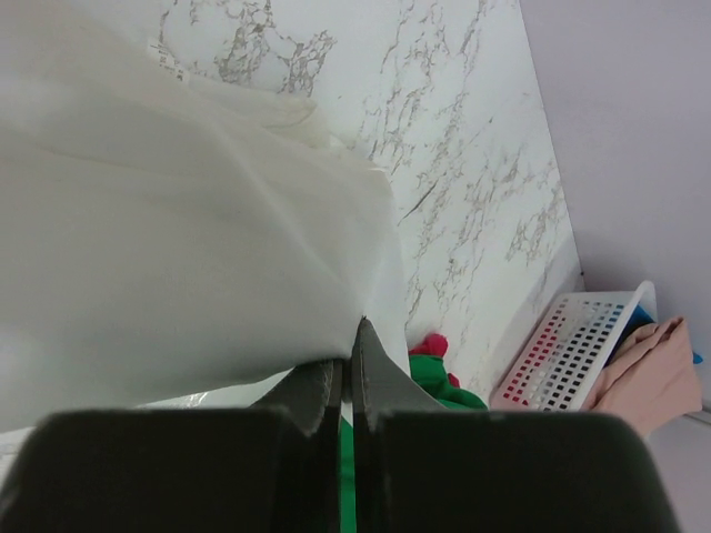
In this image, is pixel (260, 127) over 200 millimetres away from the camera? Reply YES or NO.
YES
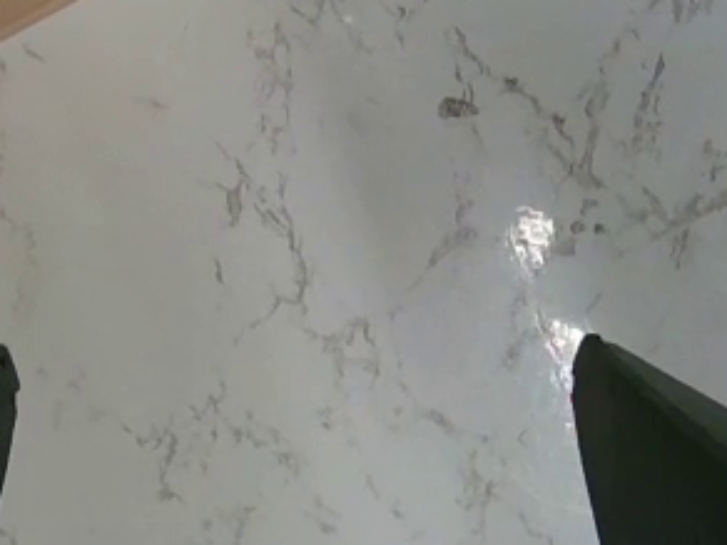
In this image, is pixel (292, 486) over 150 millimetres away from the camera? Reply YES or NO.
YES
